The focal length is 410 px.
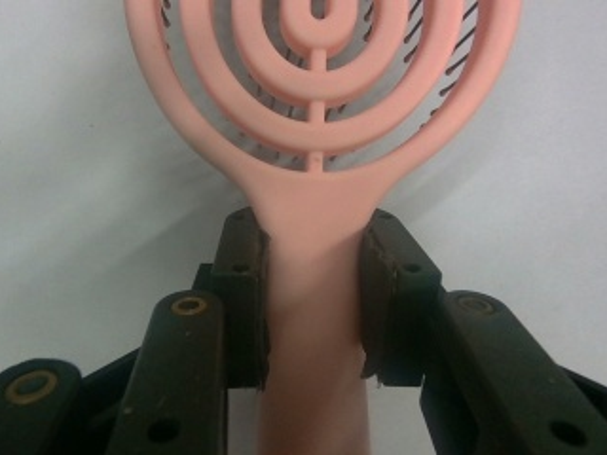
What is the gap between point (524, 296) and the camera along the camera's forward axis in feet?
0.406

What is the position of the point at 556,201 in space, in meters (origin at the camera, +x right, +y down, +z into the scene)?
(0.073, -0.007, 0.125)

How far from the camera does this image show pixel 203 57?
0.067 m

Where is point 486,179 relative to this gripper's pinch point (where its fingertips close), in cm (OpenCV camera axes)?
(5.3, -2.2, 1.0)

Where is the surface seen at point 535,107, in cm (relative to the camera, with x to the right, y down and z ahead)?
(6.7, -3.5, 12.5)

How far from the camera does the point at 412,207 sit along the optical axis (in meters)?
0.122

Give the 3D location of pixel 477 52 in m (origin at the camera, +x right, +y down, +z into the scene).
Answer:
(0.029, -0.030, 0.072)

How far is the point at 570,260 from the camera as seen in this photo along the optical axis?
12.5cm

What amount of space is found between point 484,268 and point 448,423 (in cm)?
6.7

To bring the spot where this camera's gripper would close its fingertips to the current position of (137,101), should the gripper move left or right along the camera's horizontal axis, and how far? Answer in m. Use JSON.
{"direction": "left", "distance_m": 0.049}

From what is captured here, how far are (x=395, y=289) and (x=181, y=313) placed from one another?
0.036 meters

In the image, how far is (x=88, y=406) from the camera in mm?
59

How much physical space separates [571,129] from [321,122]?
9.3cm

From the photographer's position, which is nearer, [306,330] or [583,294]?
[306,330]

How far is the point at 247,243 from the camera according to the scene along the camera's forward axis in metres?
0.076

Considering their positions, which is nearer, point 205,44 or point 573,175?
point 205,44

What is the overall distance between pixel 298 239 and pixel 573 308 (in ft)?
0.308

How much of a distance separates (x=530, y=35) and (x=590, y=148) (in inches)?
1.48

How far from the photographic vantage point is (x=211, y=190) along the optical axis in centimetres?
11.9

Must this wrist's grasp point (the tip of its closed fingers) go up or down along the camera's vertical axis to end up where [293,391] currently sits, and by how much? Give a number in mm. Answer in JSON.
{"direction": "down", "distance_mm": 26}

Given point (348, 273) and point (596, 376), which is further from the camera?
point (596, 376)

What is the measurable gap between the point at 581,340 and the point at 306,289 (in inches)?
3.65

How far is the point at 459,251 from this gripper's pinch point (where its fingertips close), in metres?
0.046

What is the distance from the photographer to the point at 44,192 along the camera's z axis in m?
0.116

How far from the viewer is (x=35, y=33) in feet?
0.384
